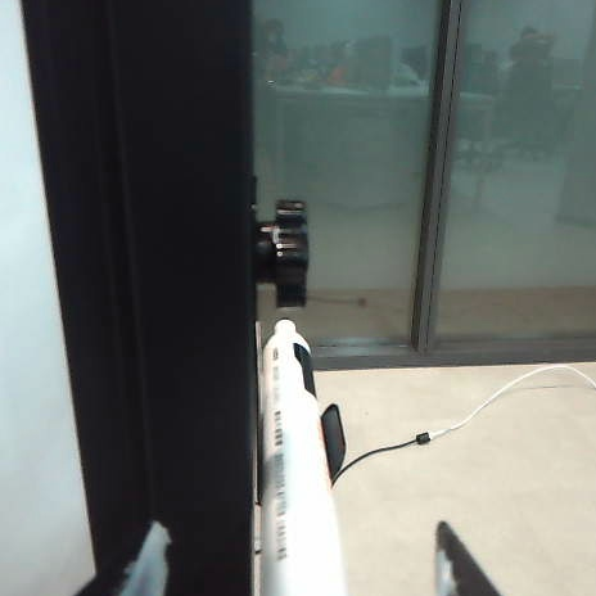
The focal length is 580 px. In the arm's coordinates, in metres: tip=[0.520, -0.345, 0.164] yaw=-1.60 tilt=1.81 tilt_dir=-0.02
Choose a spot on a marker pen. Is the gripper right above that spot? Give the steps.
Marker pen: at (293, 486)
Spot straight below the gripper: (299, 577)
Offset right in the picture ≈ -0.004 m
Offset up in the picture ≈ 0.022 m
Picture right, in the arm's axes = (cos(yaw), sin(yaw)) = (cos(-1.60), sin(-1.60)) = (-0.029, -1.000)
Picture up, in the arm's axes = (-sin(yaw), cos(yaw)) = (1.000, -0.029)
Move = offset right * picture right + offset up * picture up = -0.004 * (-0.029, -1.000) + 0.022 * (1.000, -0.029) = (0.022, 0.003) m
Goal = tip + move = (0.520, -0.345) + (0.022, 0.003) = (0.542, -0.342) m
Length of the move = sqrt(0.022^2 + 0.003^2) = 0.022 m
Lined up (within 0.02 m)? 0.022 >= 0.02, so no
